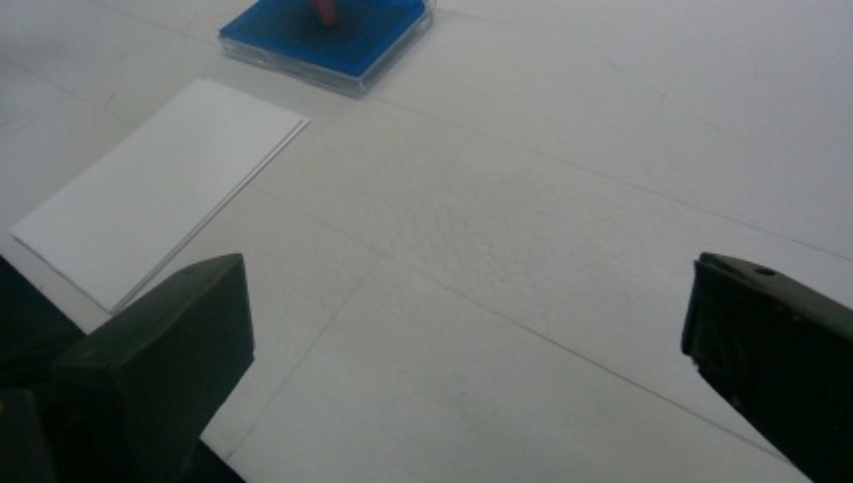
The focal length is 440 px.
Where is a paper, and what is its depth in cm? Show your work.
Pixel: (161, 192)
Edge pixels: (62, 274), (242, 92)
Size in pixels = sqrt((242 - 62)^2 + (274 - 92)^2) = 256 px
True size: about 15.3 cm
Distance from the camera = focal length * true size / size in pixels = 440 * 15.3 / 256 = 26.3 cm
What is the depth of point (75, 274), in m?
0.233
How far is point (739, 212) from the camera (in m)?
0.201
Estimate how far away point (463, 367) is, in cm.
17.9
